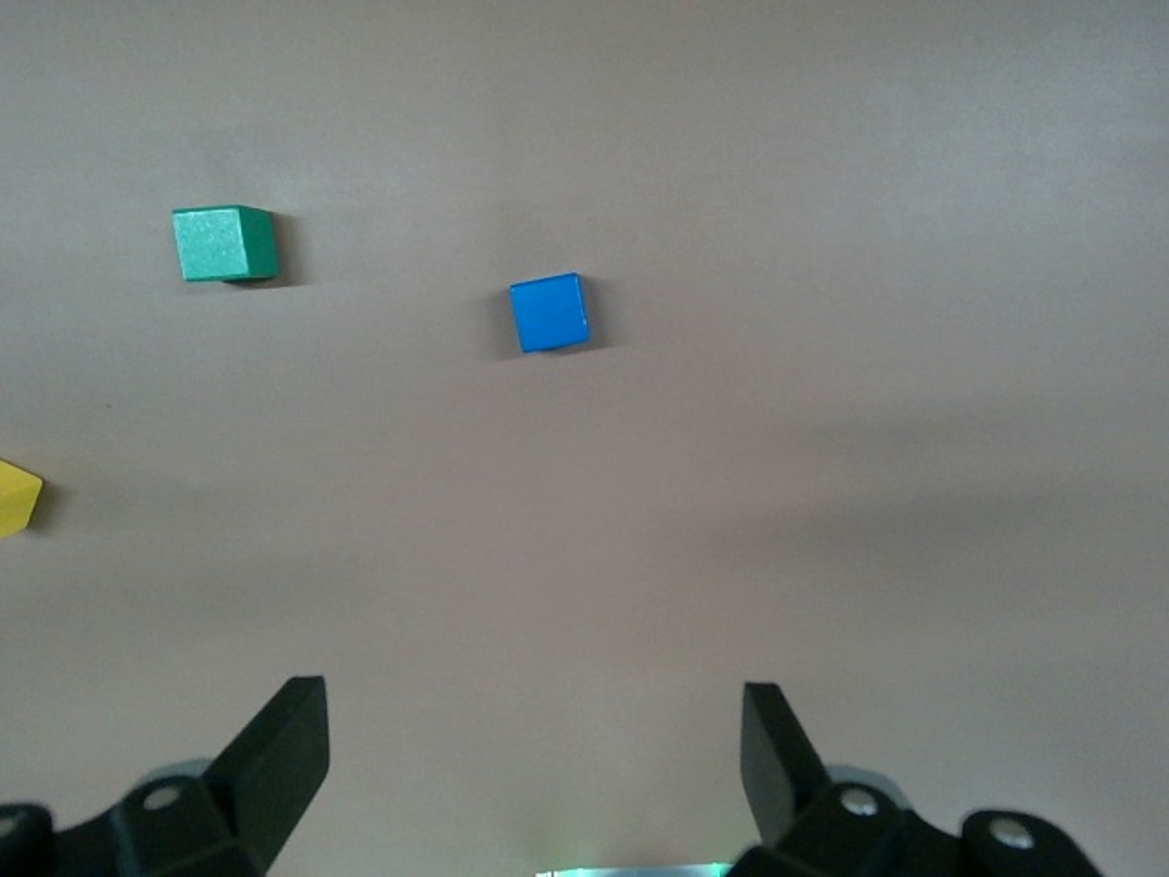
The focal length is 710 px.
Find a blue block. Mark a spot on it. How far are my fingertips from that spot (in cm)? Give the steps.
Where the fingertips would meet: at (542, 698), depth ≈ 16.4 cm
Blue block: at (550, 313), depth ≈ 50.7 cm
Ahead = object depth - fingertip depth = 50.7 - 16.4 = 34.3 cm
Right of the fingertips ≈ -1.7 cm
Down from the fingertips ≈ -15.1 cm
Straight-line distance = √(ahead² + right² + down²) = √(34.3² + (-1.7)² + (-15.1)²) = 37.5 cm
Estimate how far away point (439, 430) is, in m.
0.575
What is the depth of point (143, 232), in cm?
54.1
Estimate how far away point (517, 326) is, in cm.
51.1
